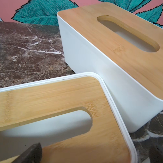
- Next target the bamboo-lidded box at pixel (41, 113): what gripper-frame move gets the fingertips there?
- left by 5.9 cm, up by 1.1 cm, forward by 3.2 cm
